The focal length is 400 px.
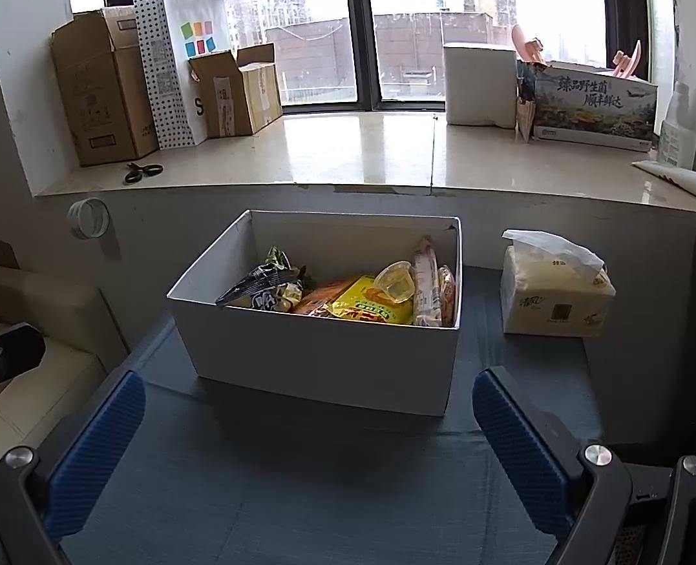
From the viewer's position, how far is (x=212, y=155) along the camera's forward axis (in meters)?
0.775

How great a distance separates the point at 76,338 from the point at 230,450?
0.751 m

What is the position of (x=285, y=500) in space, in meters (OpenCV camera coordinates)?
(-0.051, 0.198, 0.318)

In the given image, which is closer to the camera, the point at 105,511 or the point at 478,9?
the point at 105,511

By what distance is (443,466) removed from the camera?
337 mm

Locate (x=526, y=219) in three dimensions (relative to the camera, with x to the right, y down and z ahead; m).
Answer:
(0.261, -0.087, 0.532)

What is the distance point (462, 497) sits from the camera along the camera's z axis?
30.8 centimetres

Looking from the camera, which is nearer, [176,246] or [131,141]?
[176,246]

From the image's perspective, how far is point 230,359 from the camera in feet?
1.333

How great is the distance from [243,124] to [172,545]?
0.866 meters

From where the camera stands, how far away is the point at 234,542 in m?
0.280

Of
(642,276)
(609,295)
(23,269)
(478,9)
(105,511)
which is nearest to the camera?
(105,511)

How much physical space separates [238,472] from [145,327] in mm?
682

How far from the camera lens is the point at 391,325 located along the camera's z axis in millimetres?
327

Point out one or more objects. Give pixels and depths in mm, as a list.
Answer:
- blue-covered bench [313,522]: 299 mm
- tissue pack [552,296]: 424 mm

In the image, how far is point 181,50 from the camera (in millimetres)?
759

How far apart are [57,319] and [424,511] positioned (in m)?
0.978

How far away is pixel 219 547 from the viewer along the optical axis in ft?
0.902
